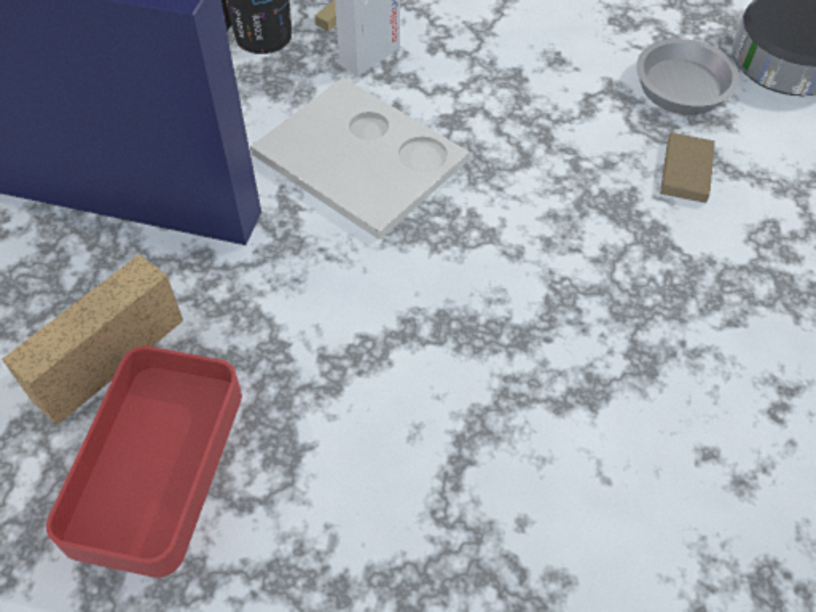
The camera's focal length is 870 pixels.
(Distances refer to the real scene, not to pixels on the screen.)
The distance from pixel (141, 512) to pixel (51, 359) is 90 millimetres.
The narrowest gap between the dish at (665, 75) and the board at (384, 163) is 140 millimetres.
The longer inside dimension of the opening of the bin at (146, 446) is 110 millimetres.
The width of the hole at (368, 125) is 28 millimetres.
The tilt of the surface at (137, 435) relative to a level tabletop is 0°.
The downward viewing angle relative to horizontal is 55°.
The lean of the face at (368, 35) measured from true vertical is 0°.
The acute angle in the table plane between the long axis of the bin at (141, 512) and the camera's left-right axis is 78°.
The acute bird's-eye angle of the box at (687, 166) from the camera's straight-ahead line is 14°.
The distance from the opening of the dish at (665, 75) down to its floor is 11 millimetres.
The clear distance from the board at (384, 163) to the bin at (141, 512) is 131 millimetres.
